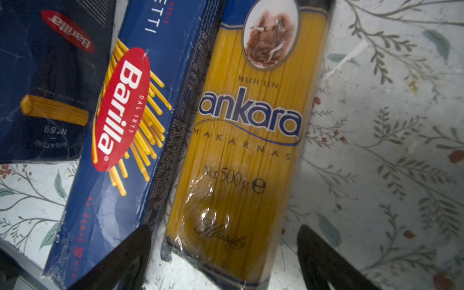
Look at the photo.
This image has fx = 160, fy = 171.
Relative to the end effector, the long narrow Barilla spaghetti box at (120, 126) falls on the left.
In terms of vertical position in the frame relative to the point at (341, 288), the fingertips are further up.
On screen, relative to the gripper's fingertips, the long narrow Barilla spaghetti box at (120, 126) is higher.
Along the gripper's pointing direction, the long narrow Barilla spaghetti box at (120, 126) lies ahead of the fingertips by 4.2 cm.
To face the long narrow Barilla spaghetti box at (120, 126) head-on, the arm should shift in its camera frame up.
